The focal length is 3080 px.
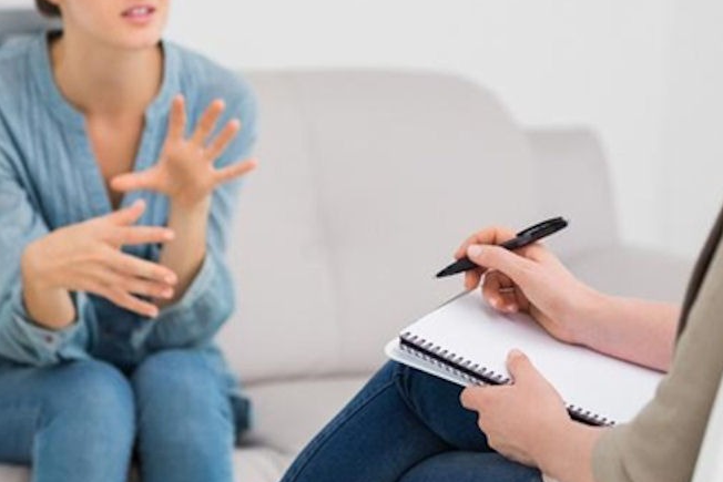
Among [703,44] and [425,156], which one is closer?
[425,156]

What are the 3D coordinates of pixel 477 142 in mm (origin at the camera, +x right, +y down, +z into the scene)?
(172, -147, 4581)

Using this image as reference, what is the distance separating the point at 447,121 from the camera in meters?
4.59

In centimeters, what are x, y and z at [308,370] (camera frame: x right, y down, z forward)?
(-7, 18, 433)

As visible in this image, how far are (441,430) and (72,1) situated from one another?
1.20 meters

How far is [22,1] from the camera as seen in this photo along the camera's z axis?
16.3 feet

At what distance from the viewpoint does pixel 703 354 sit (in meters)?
2.10

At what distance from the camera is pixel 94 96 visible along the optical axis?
3.80 meters

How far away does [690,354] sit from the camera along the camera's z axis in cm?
211

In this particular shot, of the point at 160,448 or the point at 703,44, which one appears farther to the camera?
the point at 703,44

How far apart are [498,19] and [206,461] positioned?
2489 mm

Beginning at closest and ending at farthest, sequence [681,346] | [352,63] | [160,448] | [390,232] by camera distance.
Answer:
[681,346] → [160,448] → [390,232] → [352,63]

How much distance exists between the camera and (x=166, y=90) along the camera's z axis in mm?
3846

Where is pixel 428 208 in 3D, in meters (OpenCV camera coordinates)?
(0.10, -0.05, 4.46)

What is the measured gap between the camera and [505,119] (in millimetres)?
4672

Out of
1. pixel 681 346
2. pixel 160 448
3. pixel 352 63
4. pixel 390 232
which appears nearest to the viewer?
pixel 681 346

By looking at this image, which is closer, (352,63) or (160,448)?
(160,448)

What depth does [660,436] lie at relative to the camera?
7.03 ft

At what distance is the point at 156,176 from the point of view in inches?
140

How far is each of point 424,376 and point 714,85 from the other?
3.34m

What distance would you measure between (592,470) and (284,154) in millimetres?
2209

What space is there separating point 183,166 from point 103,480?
387 millimetres

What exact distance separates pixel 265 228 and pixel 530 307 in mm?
1614
